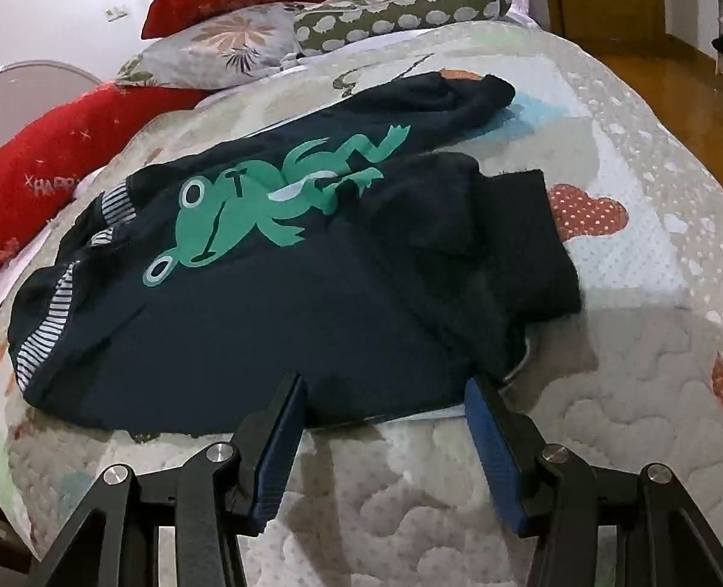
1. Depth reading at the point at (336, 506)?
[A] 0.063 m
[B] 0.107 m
B
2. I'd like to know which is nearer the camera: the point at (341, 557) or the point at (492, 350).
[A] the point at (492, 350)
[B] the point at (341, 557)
B
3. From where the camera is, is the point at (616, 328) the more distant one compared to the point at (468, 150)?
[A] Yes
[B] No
B
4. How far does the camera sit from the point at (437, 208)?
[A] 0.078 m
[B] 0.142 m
B
